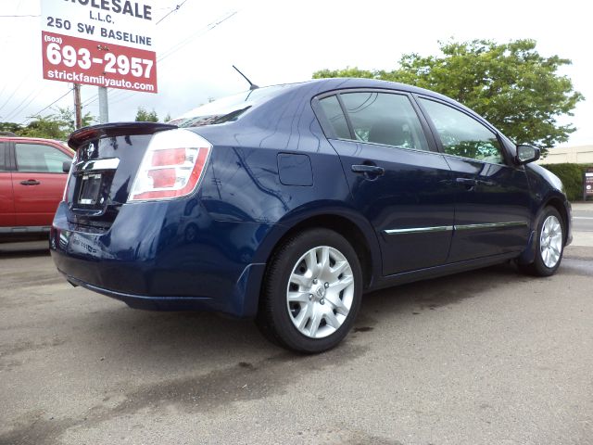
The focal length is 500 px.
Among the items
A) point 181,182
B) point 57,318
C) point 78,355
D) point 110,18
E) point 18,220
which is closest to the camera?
point 181,182

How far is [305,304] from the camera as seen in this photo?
2.75 meters

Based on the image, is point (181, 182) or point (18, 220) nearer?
point (181, 182)

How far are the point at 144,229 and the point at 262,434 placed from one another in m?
1.07

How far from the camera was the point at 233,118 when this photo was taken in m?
2.78

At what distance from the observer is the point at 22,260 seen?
6.69 m

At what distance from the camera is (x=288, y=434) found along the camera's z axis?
2000 millimetres

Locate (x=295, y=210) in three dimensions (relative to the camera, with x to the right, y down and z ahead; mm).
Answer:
(-7, -60, 2629)

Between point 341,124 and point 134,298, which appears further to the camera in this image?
point 341,124

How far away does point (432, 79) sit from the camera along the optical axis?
82.2 feet

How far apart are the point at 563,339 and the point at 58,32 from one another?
12.6 m

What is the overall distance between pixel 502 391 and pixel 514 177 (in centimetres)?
244

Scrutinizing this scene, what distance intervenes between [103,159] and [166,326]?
1204 mm

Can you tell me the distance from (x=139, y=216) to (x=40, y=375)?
1024 mm

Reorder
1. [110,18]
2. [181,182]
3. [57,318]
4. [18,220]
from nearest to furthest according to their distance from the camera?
[181,182] < [57,318] < [18,220] < [110,18]

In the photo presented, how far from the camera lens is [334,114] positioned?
3.09 meters

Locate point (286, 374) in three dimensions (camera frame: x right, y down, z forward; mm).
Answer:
(-50, 775, 2582)

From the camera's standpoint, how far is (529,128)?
79.2 ft

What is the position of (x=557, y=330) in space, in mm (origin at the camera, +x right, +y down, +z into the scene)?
(1668, 690, 3227)

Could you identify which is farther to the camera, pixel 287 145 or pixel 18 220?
pixel 18 220

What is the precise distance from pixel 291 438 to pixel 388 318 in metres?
1.73

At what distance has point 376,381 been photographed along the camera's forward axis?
249 centimetres

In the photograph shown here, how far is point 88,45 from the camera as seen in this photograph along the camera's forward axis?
486 inches
